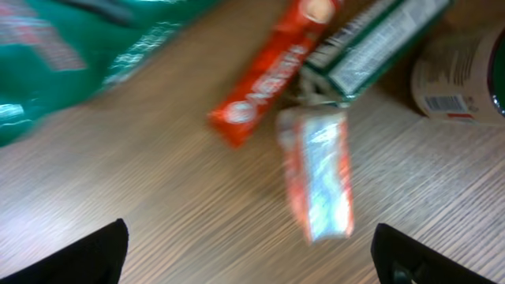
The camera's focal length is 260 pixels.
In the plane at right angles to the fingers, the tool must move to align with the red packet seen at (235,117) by 1.0 cm left and 1.6 cm up.
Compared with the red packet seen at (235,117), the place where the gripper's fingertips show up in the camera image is lower.
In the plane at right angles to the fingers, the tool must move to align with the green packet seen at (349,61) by 5.8 cm right and 5.1 cm up.
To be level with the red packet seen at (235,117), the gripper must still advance 8.4 cm.
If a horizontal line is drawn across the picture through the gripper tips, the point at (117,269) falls below it.
